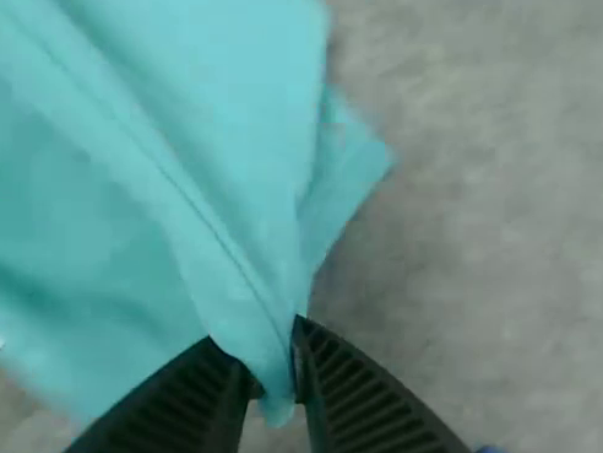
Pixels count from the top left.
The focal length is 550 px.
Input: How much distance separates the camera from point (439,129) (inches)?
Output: Roughly 9.8 inches.
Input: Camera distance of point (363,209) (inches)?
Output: Roughly 9.2 inches.
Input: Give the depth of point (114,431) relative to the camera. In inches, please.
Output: Roughly 3.4 inches.
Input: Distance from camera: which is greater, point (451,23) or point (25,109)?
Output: Point (451,23).
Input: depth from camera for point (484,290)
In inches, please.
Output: Roughly 10.6 inches.
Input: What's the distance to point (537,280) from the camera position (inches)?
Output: Roughly 11.2 inches.
